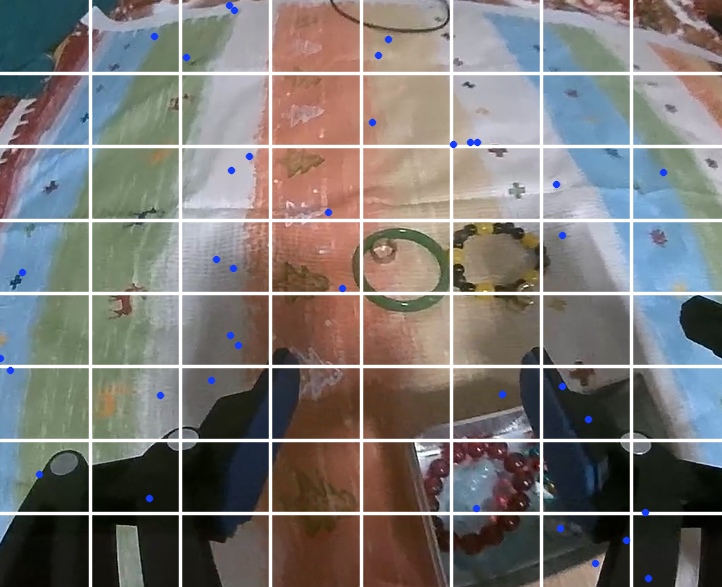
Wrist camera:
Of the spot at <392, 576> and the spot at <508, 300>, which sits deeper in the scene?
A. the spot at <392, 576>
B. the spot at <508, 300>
B
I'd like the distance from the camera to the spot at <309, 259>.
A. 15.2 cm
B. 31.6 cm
B
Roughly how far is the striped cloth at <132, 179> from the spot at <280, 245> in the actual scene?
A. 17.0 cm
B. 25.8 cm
A
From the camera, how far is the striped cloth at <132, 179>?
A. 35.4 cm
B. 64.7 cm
A
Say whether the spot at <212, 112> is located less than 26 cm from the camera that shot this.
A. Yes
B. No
B
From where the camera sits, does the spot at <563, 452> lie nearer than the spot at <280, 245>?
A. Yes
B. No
A
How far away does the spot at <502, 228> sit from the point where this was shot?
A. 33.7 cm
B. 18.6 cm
A
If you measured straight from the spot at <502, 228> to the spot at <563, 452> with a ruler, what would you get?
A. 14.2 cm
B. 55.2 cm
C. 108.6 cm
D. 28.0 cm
D
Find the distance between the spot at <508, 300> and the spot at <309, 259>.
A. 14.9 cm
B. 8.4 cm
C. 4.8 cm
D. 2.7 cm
A
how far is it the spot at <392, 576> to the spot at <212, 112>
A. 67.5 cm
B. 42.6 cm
B
